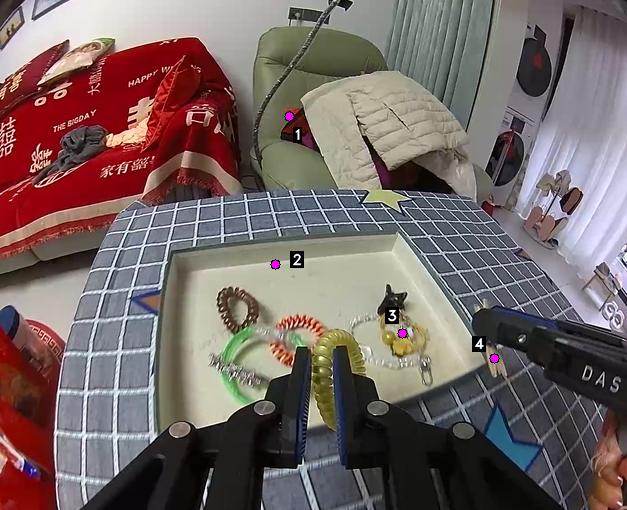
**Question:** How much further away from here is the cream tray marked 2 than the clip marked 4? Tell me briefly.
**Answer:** I'd say 18.8 cm.

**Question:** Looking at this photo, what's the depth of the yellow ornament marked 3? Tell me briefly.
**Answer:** I'd say 25.6 cm.

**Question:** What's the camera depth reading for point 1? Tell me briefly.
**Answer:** 103.7 cm.

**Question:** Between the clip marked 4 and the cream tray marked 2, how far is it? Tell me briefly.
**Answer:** Looks like 25.2 cm.

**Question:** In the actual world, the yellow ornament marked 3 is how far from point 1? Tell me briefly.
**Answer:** approx 103.4 cm

